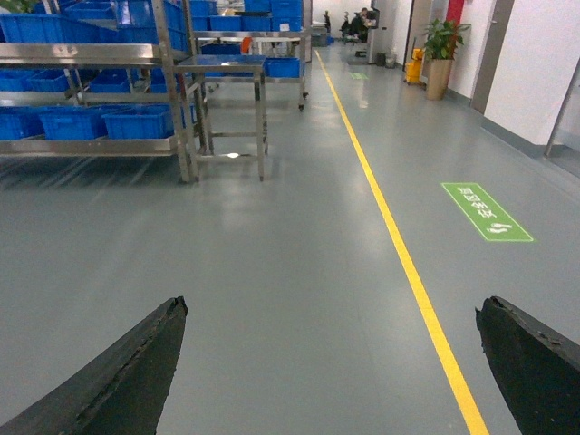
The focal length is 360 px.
From where this photo was taken, how far away is the surface at (531, 336)?
Answer:
8.3 centimetres.
Find the depth of the surface at (118, 391).
Answer:
6.7 centimetres.
Give me the range from the camera to the surface at (182, 91).
Answer:
231.3 centimetres.
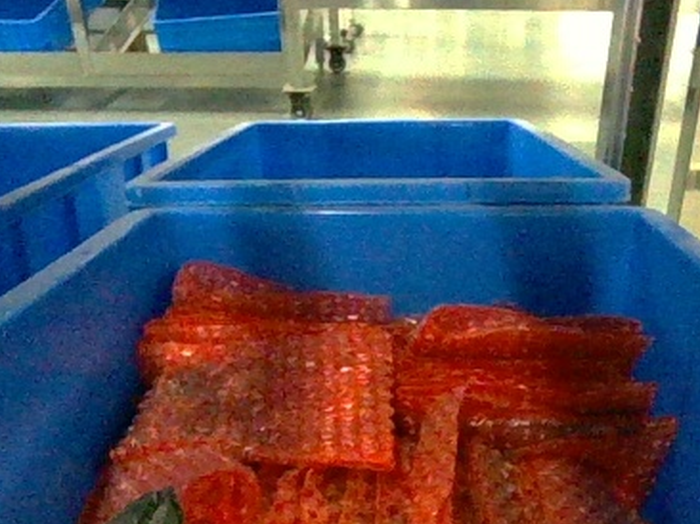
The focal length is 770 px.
From where this photo was taken, how far away is the surface at (201, 521)?
Answer:
31.3 centimetres.
Find the depth of the surface at (144, 132).
Answer:
88.7 centimetres.
Give me the range from the camera to the surface at (25, 259).
Answer:
59.2 centimetres.
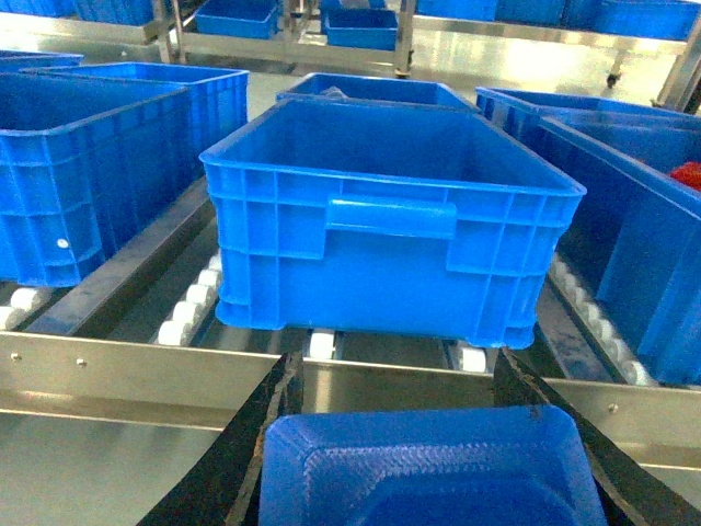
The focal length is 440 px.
From where this photo was taken, how far away is the surface at (140, 382)?
Answer:
38.2 centimetres.
Find the depth of the surface at (251, 323).
Answer:
41.5 centimetres.
Give me the range from the camera to the surface at (452, 343).
Answer:
44.2 centimetres.
